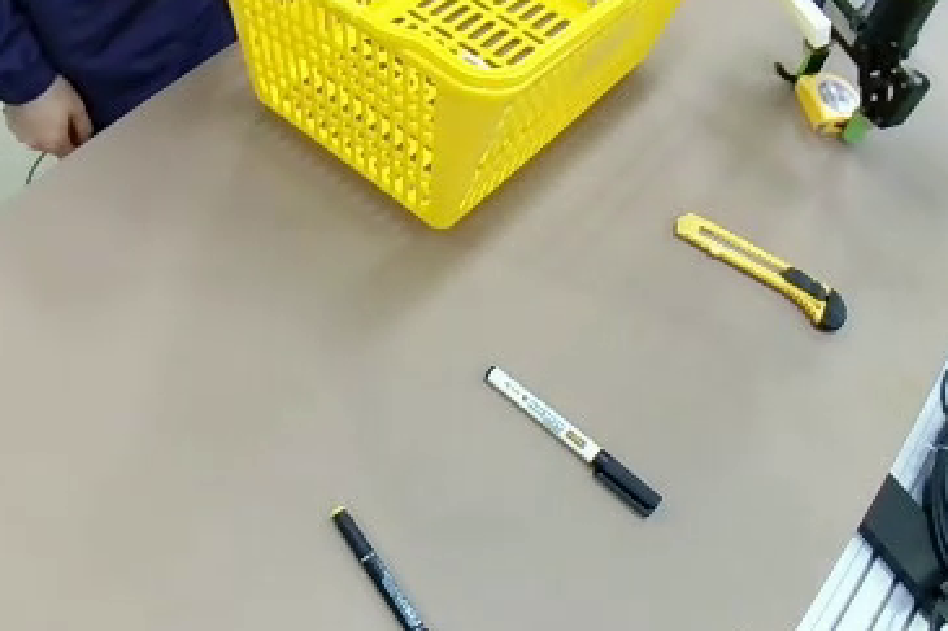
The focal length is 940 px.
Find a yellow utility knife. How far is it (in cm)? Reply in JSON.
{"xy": [824, 307], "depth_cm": 64.5}
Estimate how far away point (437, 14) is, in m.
0.747
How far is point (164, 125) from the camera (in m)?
0.675
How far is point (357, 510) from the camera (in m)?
0.557
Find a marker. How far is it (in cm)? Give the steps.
Location: (616, 476)
Edges: (488, 370), (654, 508)
Size in pixels = sqrt((654 - 488)^2 + (508 - 370)^2) = 216 px
True size ≈ 13.7 cm
Depth = focal length * true size / size in pixels = 940 * 13.7 / 216 = 59.6 cm
